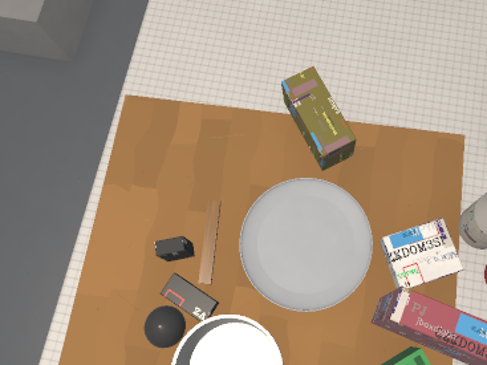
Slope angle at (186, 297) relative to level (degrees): 0
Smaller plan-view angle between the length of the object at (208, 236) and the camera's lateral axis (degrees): 84
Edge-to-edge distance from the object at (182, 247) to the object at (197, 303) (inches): 0.6
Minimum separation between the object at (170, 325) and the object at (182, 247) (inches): 1.9
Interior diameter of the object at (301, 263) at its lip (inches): 5.7
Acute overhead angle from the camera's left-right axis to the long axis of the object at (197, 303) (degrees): 34
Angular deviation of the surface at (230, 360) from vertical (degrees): 90
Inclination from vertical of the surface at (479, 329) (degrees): 90
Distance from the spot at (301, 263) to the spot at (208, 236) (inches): 4.3
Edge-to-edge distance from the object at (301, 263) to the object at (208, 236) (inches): 1.1
